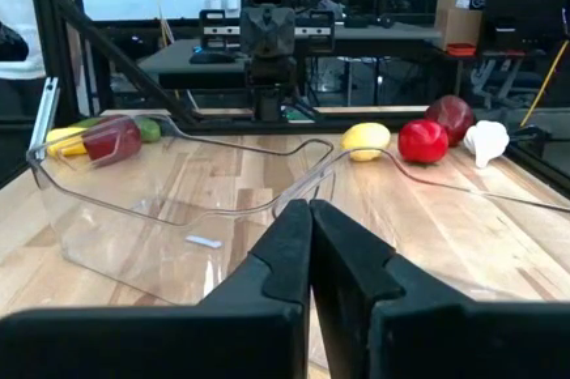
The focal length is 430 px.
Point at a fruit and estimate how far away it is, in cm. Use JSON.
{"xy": [421, 137], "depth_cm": 60.9}
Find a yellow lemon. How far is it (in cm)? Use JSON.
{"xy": [67, 148], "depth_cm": 64.6}
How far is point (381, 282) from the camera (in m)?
0.06
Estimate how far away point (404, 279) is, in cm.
6.5
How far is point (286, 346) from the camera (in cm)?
3.6
